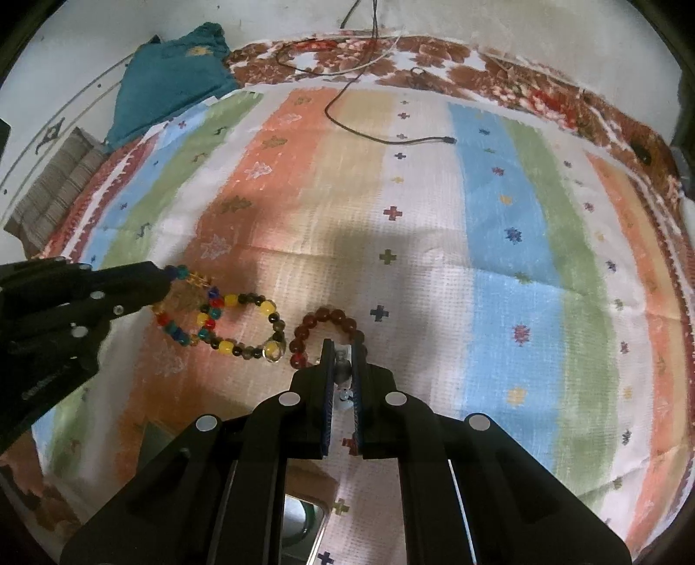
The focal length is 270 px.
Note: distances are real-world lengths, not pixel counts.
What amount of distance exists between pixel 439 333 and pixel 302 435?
17.6 centimetres

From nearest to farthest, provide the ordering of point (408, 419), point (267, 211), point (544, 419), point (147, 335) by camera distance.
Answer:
point (408, 419) < point (544, 419) < point (147, 335) < point (267, 211)

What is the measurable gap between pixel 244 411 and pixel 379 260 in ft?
0.607

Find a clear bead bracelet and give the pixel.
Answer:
[343,370]

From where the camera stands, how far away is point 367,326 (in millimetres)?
228

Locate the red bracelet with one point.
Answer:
(324, 324)

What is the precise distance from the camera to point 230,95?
1.571ft

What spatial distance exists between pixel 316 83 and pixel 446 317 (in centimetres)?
54.5

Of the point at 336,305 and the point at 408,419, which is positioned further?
the point at 336,305

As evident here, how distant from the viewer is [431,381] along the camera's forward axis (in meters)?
0.200

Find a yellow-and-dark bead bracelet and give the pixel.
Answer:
(256, 330)

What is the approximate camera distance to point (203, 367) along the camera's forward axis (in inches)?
8.36

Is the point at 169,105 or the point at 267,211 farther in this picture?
the point at 169,105

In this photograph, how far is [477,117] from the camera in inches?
14.99

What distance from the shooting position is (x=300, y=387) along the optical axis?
8.7cm

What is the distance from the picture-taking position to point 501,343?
207 mm

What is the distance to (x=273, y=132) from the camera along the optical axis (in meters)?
0.370

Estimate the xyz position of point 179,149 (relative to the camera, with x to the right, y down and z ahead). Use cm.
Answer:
(-31.9, -25.8, 39.0)

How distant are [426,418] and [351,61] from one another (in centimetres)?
72.9

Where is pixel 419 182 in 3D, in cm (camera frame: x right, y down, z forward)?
(8.8, -12.4, 30.0)

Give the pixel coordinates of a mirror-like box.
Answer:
[304,526]
